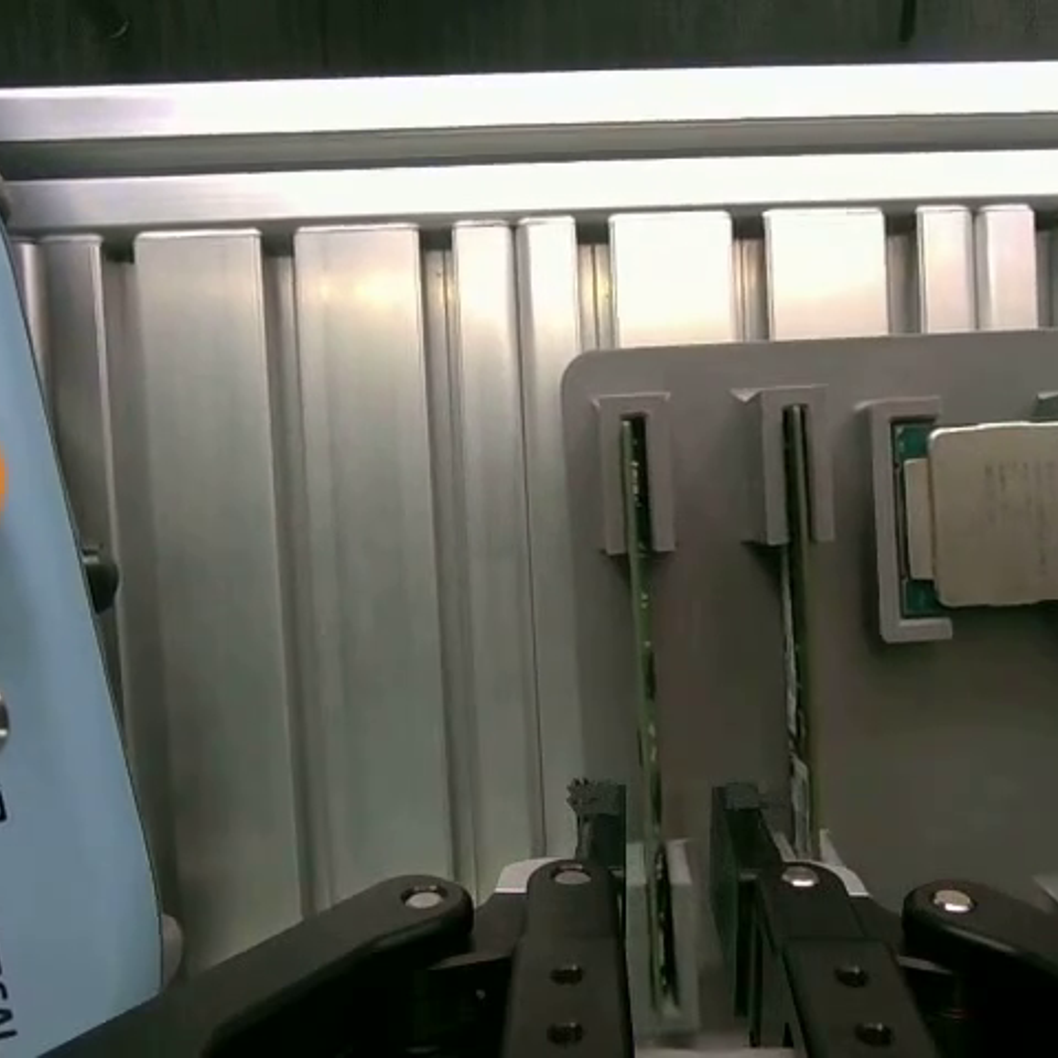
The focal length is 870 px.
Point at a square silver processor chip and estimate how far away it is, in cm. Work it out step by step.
Location: (1010, 483)
Edge pixels: (1006, 423), (1014, 604)
Size in pixels = √((1014 − 1006)² + (604 − 423)²) = 181 px
Real size ≈ 4.3 cm
Distance from the camera = focal length × real size ÷ size in pixels = 870 × 4.3 ÷ 181 = 20.7 cm
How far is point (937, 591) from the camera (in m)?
0.206
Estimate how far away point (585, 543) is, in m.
0.219
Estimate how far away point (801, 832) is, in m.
0.207
